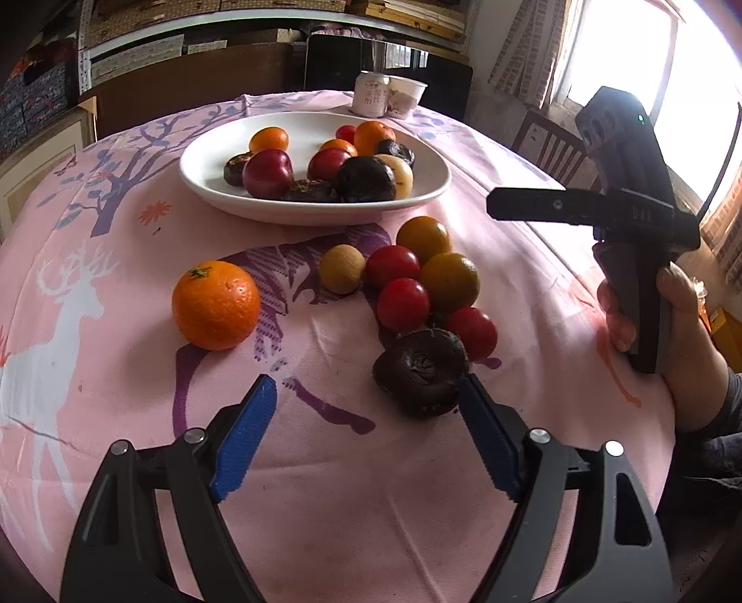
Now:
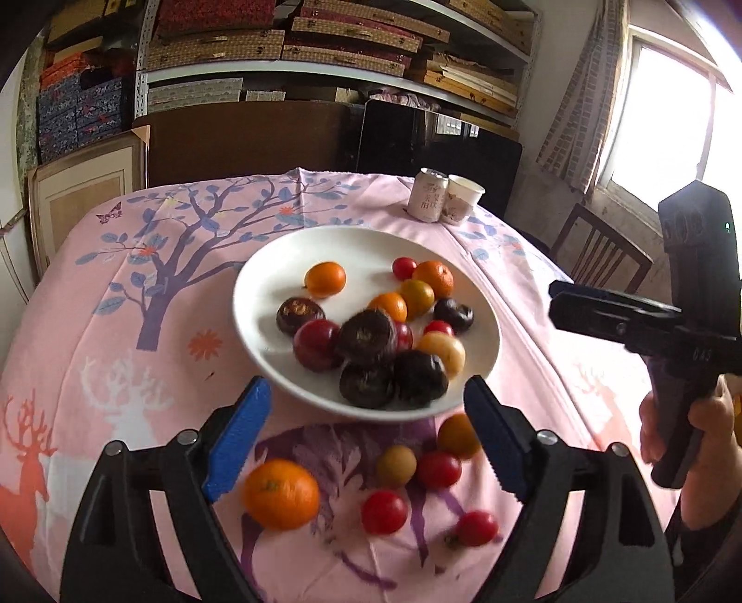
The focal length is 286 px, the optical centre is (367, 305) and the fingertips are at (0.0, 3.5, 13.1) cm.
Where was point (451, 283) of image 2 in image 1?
[393, 136]
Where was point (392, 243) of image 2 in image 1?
[334, 119]
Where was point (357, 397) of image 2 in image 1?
[300, 198]
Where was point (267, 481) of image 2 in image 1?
[196, 269]
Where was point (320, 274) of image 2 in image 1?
[263, 136]
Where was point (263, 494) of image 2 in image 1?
[190, 283]
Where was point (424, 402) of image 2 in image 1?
[371, 200]
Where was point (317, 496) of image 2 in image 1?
[257, 297]
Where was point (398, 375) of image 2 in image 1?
[341, 184]
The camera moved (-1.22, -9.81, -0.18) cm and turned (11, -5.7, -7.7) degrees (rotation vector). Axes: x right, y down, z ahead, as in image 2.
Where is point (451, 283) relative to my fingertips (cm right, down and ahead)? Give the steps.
Same point in image 1: (393, 136)
Lens distortion: too large to triangulate
Depth by eye ≈ 30.0 cm
Right of the camera ≈ 9.2 cm
Down from the camera ≈ -2.4 cm
Offset = (right, down, depth) - fingertips = (9.2, -2.4, 30.0) - (0.0, 3.5, 13.1) = (9.2, -5.9, 16.9) cm
Would the fingertips close on that exact spot? no
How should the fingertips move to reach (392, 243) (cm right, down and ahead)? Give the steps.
Same point in image 1: (334, 119)
Lens distortion: too large to triangulate
Depth by eye ≈ 35.9 cm
Right of the camera ≈ 3.2 cm
Down from the camera ≈ -8.0 cm
Offset = (right, down, depth) - fingertips = (3.2, -8.0, 35.9) - (0.0, 3.5, 13.1) = (3.2, -11.5, 22.8) cm
Would the fingertips close on that exact spot? no
